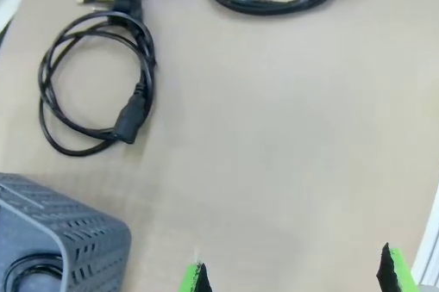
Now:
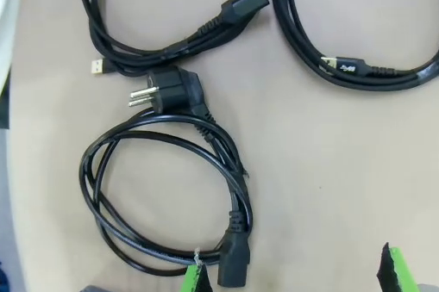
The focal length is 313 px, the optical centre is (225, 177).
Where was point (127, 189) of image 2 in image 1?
[70, 81]
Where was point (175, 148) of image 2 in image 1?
[112, 47]
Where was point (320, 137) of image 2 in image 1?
[215, 45]
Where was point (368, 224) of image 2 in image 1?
[249, 115]
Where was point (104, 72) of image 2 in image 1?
[84, 2]
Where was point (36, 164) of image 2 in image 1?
[11, 67]
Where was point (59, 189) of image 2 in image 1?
[20, 85]
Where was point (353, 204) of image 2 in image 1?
[236, 96]
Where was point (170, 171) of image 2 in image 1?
[105, 67]
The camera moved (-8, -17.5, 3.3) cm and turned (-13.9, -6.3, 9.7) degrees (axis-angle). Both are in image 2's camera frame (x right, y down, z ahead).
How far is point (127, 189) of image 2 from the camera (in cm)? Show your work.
Match in image 1: (70, 81)
Lens distortion: too large to triangulate
Depth by eye ≈ 28.3 cm
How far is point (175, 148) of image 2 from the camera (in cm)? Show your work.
Match in image 1: (112, 47)
Lens distortion: too large to triangulate
Depth by eye ≈ 26.2 cm
